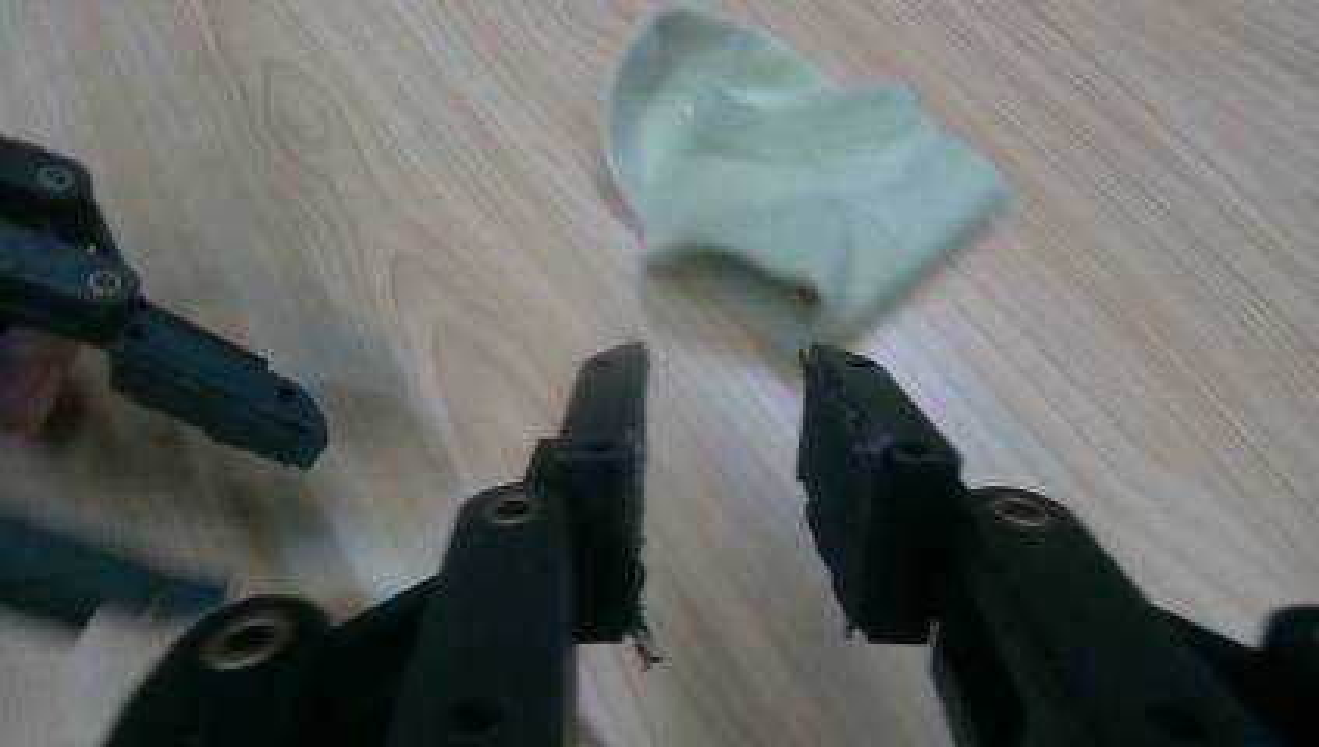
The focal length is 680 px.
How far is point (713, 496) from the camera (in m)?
0.163
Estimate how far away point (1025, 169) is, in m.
0.200
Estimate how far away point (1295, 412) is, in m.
0.167
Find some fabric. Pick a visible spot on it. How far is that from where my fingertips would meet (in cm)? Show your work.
Where the fingertips would meet: at (711, 412), depth ≈ 11.2 cm
Fabric: at (804, 194), depth ≈ 18.6 cm
Forward = object depth - fingertip depth = 18.6 - 11.2 = 7.4 cm
Right of the fingertips ≈ 3.1 cm
Down from the fingertips ≈ -5.6 cm
Straight-line distance = √(forward² + right² + down²) = √(7.4² + 3.1² + (-5.6)²) = 9.8 cm
